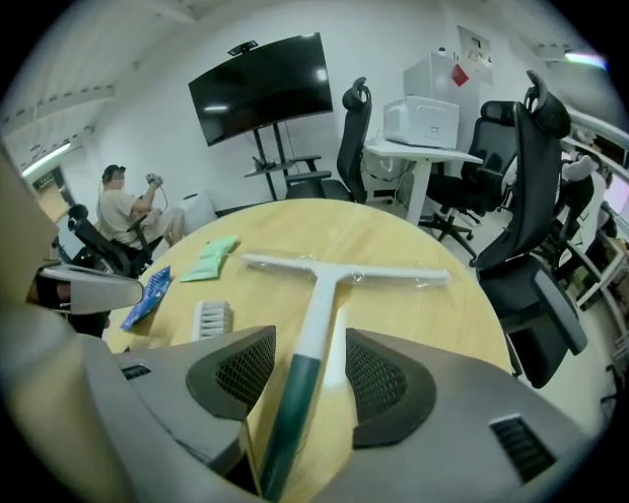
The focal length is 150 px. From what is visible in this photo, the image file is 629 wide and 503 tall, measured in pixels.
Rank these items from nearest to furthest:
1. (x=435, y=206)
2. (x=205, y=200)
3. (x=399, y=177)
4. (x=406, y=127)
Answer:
(x=406, y=127) → (x=435, y=206) → (x=399, y=177) → (x=205, y=200)

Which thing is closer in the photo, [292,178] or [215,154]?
[292,178]

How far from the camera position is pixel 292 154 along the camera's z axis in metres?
1.742

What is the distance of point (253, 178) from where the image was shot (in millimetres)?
2009

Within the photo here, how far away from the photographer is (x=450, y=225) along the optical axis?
1.236 meters

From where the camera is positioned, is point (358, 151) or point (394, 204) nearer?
point (358, 151)

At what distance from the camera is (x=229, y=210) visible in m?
2.337

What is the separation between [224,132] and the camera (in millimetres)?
1239

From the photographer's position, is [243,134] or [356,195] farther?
[243,134]

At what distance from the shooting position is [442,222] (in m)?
1.354

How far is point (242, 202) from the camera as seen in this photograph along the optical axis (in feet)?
7.420

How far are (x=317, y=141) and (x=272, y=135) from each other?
54.1 cm

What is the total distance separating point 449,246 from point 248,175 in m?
2.219

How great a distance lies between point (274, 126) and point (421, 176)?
4.676ft

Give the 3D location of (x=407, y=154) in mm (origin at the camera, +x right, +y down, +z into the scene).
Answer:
(421, -437, 573)

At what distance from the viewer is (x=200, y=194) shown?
6.421ft

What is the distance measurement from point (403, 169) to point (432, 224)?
0.825 meters

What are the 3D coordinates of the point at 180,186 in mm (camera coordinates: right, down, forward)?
(-2331, -1162, 2033)

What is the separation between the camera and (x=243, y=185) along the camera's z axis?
2074mm

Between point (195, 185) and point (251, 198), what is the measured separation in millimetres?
1038

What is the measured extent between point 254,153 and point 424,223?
7.315 ft

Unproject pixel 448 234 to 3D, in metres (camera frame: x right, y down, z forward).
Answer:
(1.354, -0.174, 1.273)

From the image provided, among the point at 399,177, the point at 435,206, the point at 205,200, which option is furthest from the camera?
the point at 205,200
